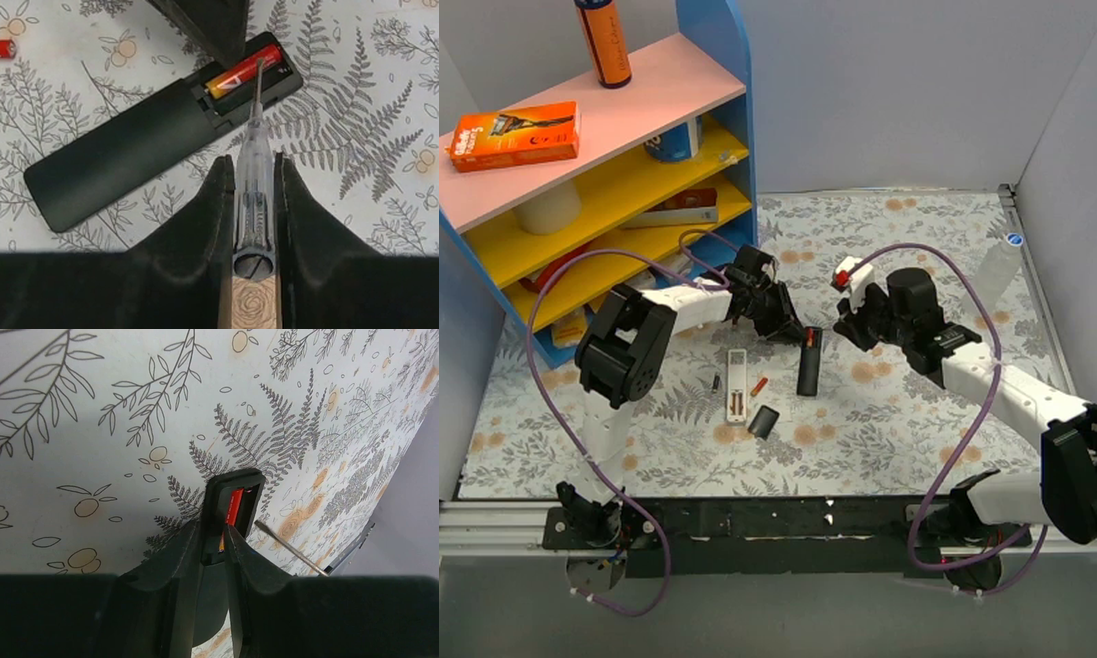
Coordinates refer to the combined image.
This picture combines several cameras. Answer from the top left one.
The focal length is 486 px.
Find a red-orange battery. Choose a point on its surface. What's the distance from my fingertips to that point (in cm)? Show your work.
Where the fingertips would meet: pixel (258, 169), depth ≈ 14.9 cm
Red-orange battery: pixel (245, 70), depth ≈ 25.7 cm
Ahead = object depth - fingertip depth = 25.7 - 14.9 = 10.8 cm
Right of the fingertips ≈ -0.8 cm
Down from the fingertips ≈ -3.8 cm
Straight-line distance = √(ahead² + right² + down²) = √(10.8² + (-0.8)² + (-3.8)²) = 11.5 cm
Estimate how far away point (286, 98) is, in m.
0.270
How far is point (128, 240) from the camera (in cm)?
25.1
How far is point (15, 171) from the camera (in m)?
0.251
